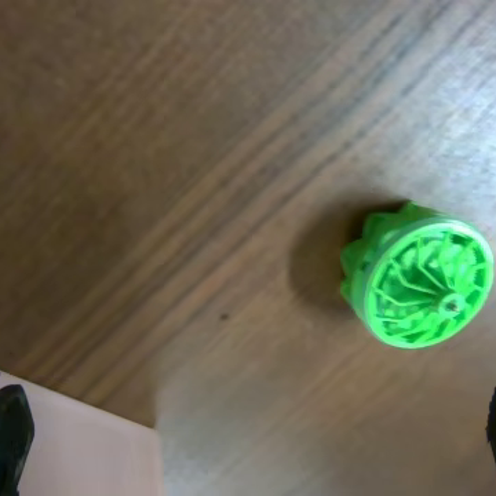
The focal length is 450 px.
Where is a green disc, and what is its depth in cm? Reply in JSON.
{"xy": [419, 261], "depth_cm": 15.3}
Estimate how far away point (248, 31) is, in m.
0.136
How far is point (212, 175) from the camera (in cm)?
15.1
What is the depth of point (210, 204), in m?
0.154
